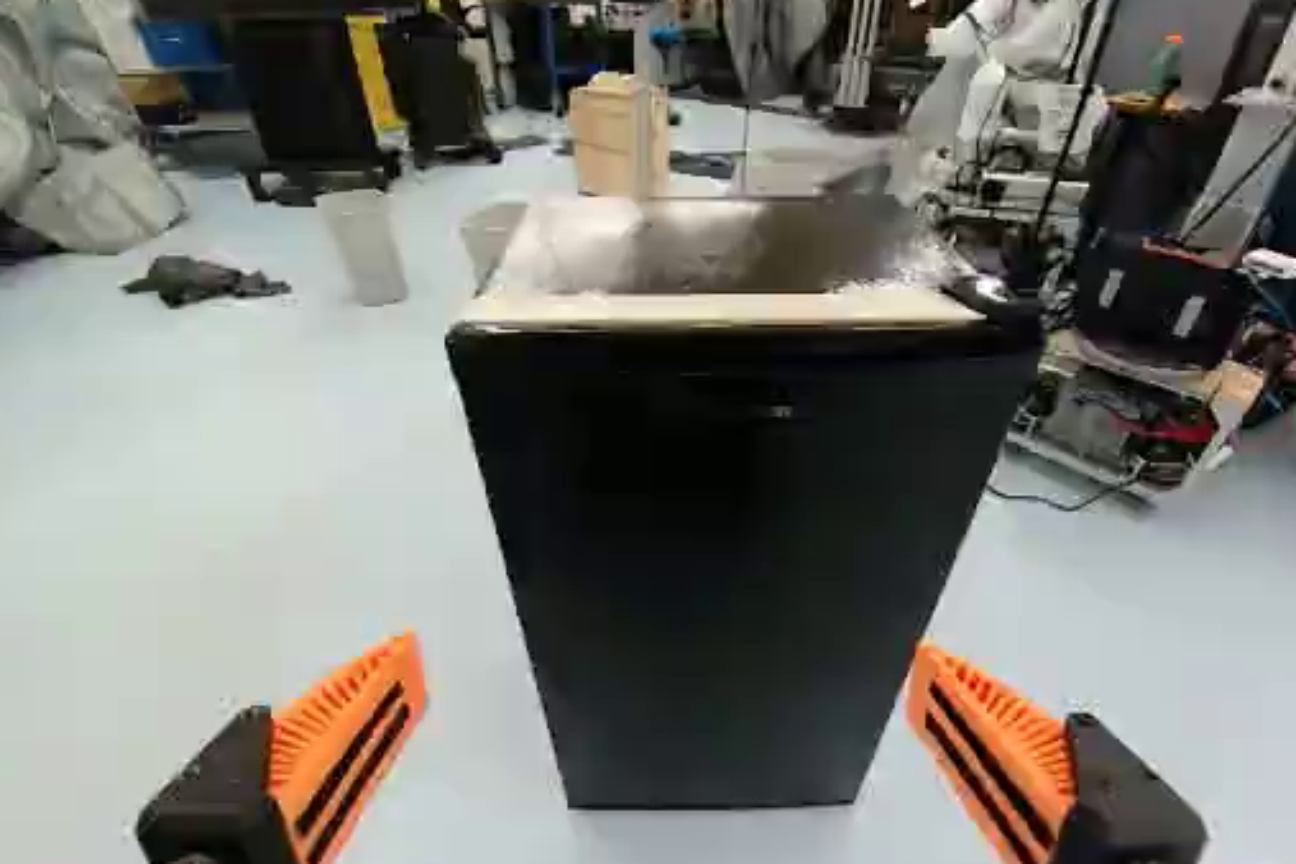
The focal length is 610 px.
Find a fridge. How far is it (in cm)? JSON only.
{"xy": [714, 555], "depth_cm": 62.0}
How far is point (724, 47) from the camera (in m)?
7.208
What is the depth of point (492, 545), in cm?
149.0
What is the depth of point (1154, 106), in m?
2.026
